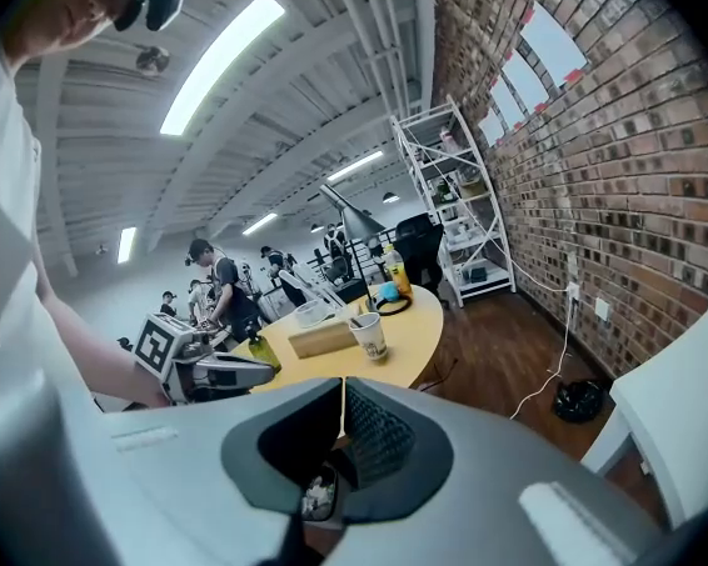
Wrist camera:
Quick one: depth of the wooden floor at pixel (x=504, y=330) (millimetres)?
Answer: About 1249 mm.
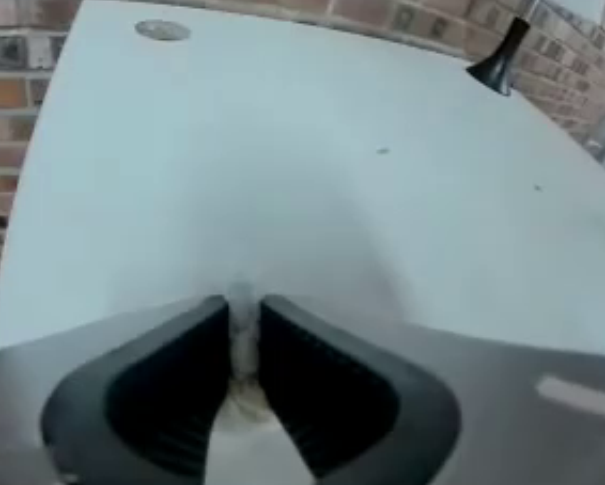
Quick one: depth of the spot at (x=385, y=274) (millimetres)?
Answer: About 180 mm.
